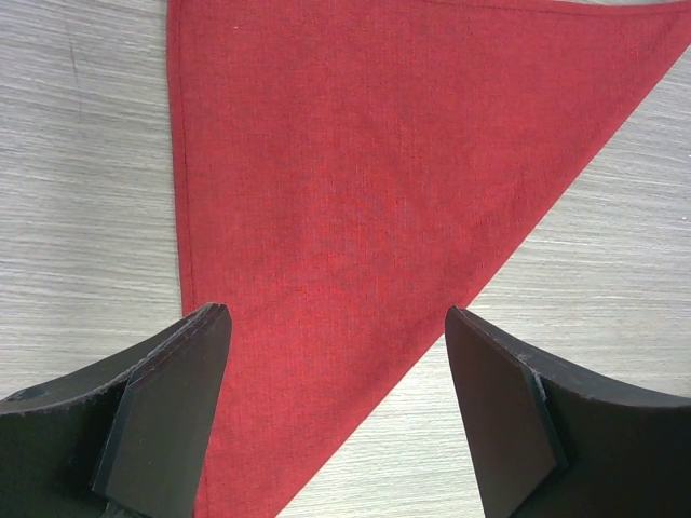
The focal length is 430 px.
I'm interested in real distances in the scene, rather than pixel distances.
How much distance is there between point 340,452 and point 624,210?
35.9cm

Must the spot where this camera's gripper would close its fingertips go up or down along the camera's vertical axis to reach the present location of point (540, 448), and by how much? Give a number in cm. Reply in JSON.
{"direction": "down", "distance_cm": 1.7}

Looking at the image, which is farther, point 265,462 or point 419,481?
point 419,481

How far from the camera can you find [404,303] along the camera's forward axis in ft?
1.186

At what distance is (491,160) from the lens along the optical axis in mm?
369

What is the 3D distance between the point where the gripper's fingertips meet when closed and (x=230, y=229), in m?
0.194

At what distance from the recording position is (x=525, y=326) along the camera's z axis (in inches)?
15.90

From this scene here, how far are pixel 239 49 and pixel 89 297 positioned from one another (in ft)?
0.684

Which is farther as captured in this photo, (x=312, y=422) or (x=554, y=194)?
(x=554, y=194)

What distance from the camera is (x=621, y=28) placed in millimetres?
383

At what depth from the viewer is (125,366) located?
0.088 m

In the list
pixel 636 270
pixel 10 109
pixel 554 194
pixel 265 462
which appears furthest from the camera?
pixel 636 270

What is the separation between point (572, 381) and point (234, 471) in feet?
1.077

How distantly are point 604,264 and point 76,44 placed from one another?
1.581 ft

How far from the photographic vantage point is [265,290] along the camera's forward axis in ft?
1.088

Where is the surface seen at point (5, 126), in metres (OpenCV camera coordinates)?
(-0.223, -0.088, 0.274)

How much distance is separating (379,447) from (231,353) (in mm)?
160

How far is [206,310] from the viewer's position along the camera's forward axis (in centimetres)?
13.2

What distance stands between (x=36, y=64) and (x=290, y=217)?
7.64 inches

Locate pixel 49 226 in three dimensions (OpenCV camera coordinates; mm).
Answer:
(-204, -24, 288)

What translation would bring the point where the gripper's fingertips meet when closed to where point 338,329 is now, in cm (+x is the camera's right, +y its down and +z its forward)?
(-0.3, 3.8, 20.1)

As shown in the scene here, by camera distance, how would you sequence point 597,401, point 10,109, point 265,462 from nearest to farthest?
point 597,401 → point 10,109 → point 265,462

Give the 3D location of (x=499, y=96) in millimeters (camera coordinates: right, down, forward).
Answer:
(132, -142, 364)

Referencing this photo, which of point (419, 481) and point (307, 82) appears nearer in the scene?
point (307, 82)

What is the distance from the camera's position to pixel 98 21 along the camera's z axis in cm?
28.1

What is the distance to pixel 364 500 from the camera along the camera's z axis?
1.250 feet

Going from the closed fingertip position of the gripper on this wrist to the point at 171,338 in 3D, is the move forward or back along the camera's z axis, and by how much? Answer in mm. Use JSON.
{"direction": "back", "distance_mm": 43}
